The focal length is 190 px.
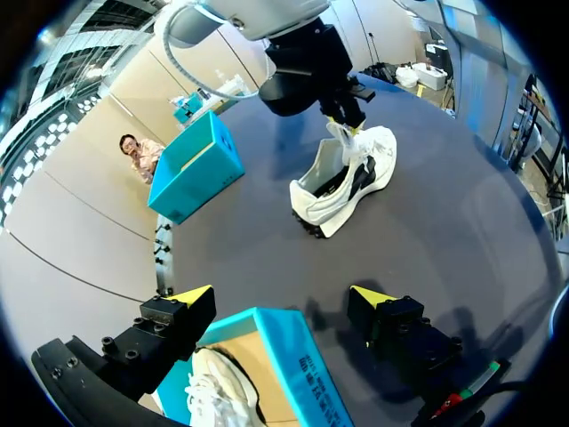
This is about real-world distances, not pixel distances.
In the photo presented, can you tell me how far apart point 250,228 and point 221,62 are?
2230 millimetres

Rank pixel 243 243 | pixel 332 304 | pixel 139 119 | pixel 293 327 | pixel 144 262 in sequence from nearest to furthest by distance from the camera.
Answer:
pixel 293 327 → pixel 332 304 → pixel 243 243 → pixel 144 262 → pixel 139 119

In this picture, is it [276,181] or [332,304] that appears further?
[276,181]

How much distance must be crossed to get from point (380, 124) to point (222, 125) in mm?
590

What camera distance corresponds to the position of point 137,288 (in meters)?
1.291

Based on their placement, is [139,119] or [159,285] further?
[139,119]

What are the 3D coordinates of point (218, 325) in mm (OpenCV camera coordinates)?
(-83, 137, 204)

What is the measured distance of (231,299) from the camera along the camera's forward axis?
0.372 m

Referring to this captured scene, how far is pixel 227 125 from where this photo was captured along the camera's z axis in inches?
31.51

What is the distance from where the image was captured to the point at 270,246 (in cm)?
39.4

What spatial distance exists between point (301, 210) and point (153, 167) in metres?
1.946

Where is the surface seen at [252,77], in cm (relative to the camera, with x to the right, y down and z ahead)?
(-36.8, -169.7, 179.0)

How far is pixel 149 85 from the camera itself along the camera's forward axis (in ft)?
4.935

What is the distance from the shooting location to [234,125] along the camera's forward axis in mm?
761

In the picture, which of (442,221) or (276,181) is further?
(276,181)

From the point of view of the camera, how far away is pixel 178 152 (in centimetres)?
73.5

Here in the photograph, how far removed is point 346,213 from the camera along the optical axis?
1.106 ft

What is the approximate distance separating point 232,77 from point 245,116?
1.641 metres

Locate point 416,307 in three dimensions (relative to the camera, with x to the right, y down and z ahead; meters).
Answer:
(0.060, 0.040, 0.061)

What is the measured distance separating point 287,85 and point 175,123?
108.21 inches

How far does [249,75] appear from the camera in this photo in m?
1.750

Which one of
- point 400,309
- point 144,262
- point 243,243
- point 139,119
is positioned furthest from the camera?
point 139,119

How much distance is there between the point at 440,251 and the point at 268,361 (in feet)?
1.201
